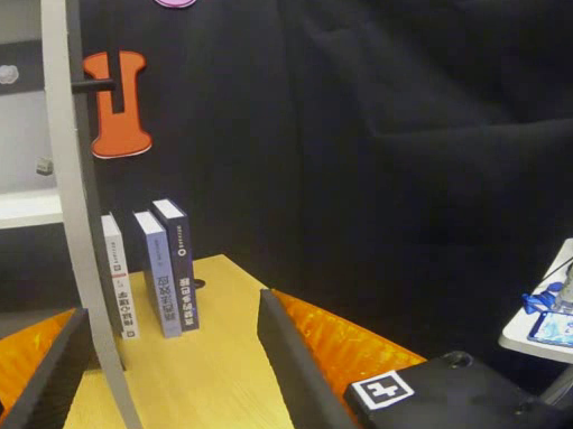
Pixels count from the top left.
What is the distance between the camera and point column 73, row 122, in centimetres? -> 17 cm
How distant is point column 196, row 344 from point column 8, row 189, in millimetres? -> 554 mm
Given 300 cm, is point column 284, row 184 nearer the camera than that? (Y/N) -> Y
